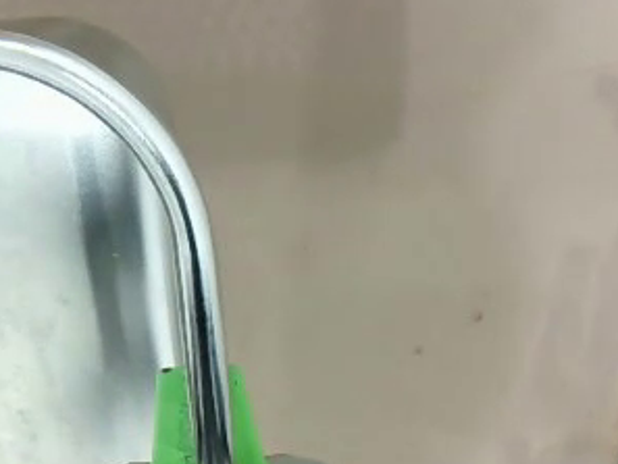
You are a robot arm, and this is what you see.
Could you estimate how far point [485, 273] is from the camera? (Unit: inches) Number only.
11.1
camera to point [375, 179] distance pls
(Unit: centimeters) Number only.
26.5
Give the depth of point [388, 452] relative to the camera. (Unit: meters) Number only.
0.314
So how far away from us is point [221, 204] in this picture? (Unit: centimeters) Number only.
26.6
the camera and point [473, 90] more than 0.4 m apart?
Nope
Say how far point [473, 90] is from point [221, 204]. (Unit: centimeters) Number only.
9.7
